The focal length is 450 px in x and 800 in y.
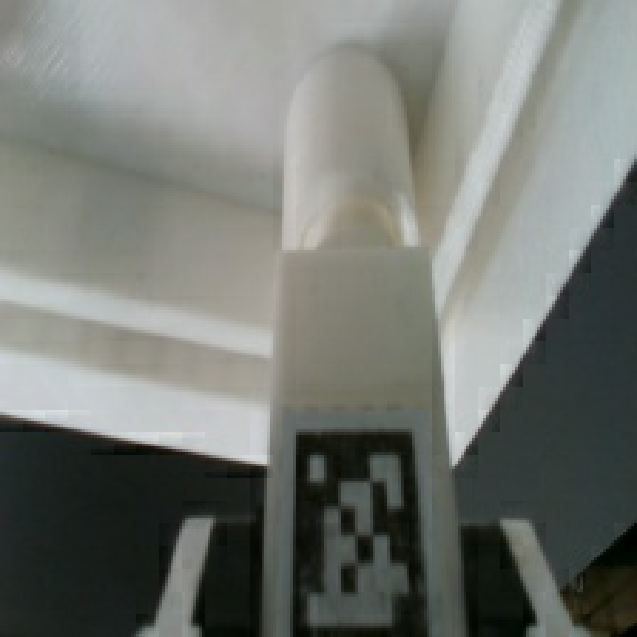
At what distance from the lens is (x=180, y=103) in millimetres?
117

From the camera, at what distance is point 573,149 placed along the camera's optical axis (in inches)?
3.68

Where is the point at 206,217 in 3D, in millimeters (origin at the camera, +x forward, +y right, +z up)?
(126, -33, 15)

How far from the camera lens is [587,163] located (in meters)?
0.095

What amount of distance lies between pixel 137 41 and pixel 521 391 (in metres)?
0.156

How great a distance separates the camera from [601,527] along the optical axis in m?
0.242

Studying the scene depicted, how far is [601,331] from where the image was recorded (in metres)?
0.166

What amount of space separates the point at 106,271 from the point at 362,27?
0.236 ft

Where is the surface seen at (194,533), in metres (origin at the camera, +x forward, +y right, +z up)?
(0.085, -0.024, -0.023)

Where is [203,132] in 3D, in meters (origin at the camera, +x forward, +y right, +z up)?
(0.121, -0.032, 0.027)

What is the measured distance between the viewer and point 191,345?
0.420ft

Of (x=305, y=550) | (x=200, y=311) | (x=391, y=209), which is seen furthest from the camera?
(x=200, y=311)

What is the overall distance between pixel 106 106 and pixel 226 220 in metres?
0.034

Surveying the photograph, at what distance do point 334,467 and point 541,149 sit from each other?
6.0 centimetres

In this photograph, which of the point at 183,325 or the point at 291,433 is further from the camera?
the point at 183,325

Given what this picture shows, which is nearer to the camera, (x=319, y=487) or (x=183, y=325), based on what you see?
(x=319, y=487)

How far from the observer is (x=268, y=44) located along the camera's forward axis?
0.364 ft

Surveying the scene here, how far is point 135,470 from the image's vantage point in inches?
8.12

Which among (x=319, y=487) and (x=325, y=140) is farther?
(x=325, y=140)

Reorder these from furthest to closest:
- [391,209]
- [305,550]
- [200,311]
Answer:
[200,311], [391,209], [305,550]

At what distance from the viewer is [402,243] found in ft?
0.320

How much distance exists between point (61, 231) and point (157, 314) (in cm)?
2.7
